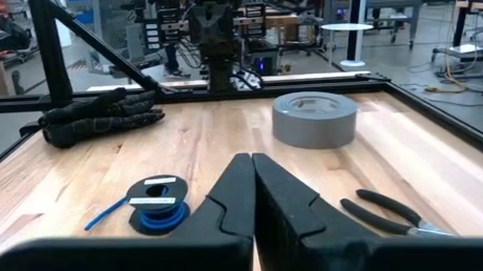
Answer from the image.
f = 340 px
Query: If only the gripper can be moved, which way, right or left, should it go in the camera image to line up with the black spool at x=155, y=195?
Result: left
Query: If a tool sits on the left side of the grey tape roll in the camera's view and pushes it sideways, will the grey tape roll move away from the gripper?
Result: yes
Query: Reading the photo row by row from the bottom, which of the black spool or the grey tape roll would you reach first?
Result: the black spool
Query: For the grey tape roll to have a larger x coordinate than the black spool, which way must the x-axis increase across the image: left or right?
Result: right
